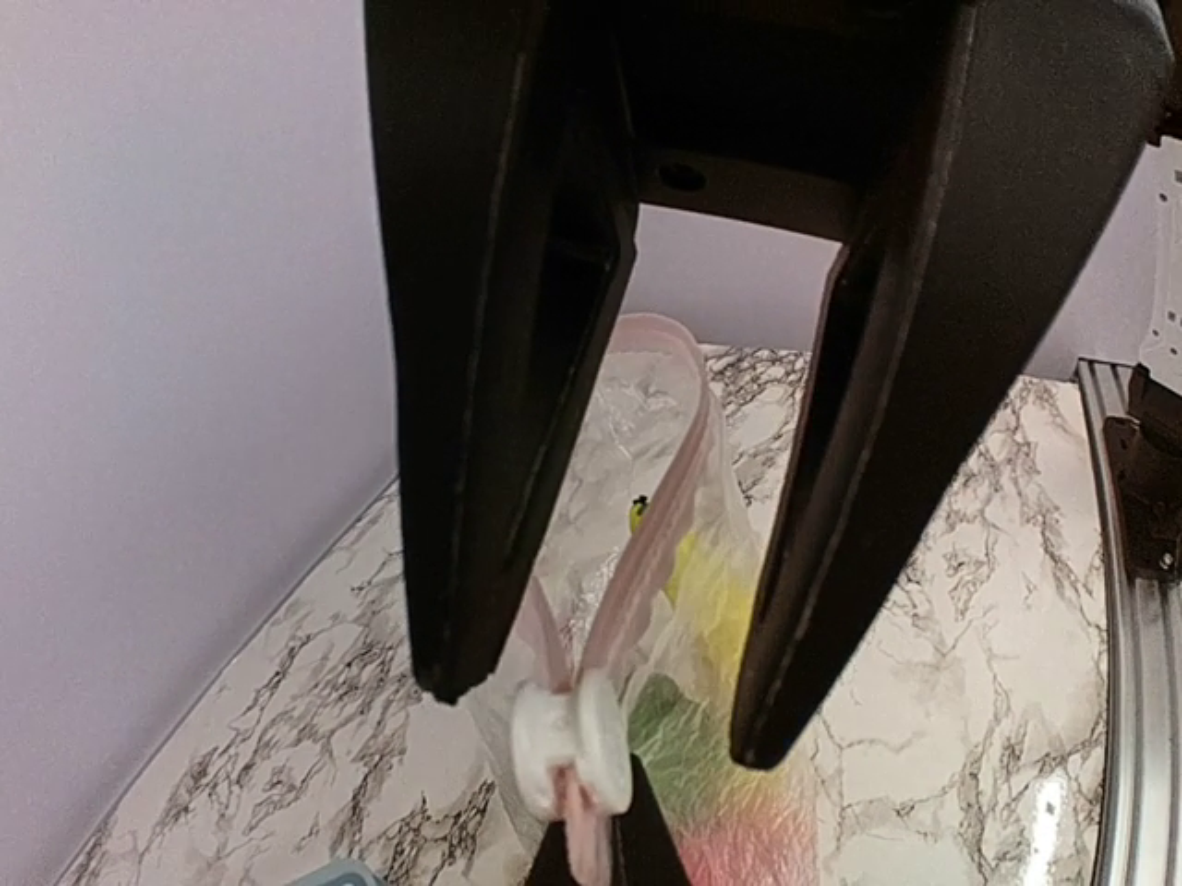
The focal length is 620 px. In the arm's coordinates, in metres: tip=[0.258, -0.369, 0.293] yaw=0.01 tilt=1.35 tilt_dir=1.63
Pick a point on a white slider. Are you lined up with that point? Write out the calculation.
White slider: pixel (597, 752)
Where the gripper would land if lowered vertically: (608, 779)
Gap right in the picture ≈ 0.003 m
Gap up in the picture ≈ -0.005 m, after correcting for the viewing angle (in raw pixels, the point is above the landing spot)
Picture right, in the arm's axes = (cos(yaw), sin(yaw)) = (cos(0.01), sin(0.01)) = (1.000, 0.010)
Picture up, in the arm's axes = (-sin(yaw), cos(yaw)) = (-0.010, 1.000)
Move = gap right × picture right + gap up × picture up = 0.003 × (1.000, 0.010) + (-0.005) × (-0.010, 1.000) = (0.003, -0.005) m
New position = tip + move = (0.258, -0.369) + (0.003, -0.005) = (0.261, -0.374) m
Distance to move = √(0.003² + (-0.005)²) = 0.006 m
Lined up (within 0.02 m)? 0.006 < 0.02, so yes
